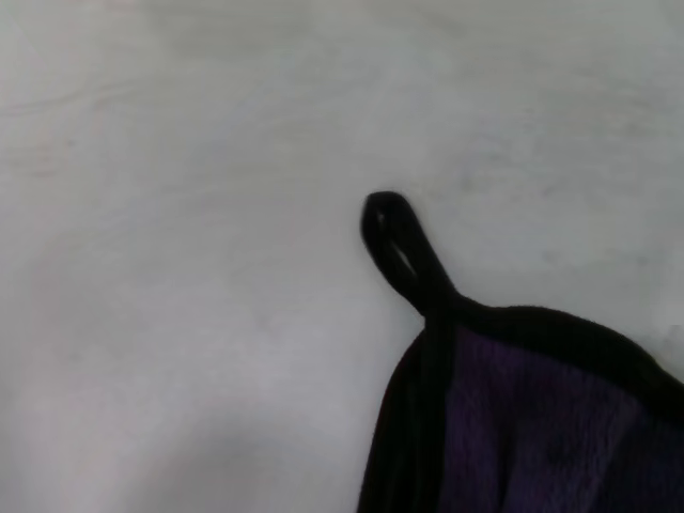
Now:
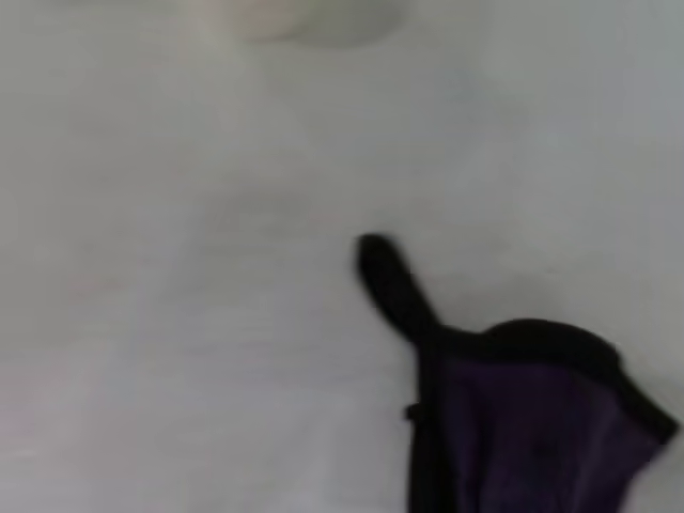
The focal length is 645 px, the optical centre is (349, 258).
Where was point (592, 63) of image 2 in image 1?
out of view
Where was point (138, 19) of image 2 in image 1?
out of view
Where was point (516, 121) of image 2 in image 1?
out of view
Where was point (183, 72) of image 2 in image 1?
out of view
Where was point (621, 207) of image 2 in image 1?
out of view
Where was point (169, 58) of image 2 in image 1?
out of view
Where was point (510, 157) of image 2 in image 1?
out of view
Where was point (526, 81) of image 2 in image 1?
out of view
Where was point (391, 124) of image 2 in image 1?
out of view
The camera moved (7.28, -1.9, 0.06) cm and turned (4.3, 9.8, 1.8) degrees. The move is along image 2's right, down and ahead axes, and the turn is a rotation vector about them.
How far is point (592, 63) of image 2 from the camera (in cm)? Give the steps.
In image 1: out of view, so can't triangulate
Depth ≈ 26.5 cm
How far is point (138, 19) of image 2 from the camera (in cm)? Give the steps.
In image 1: out of view, so can't triangulate
Depth ≈ 24.1 cm
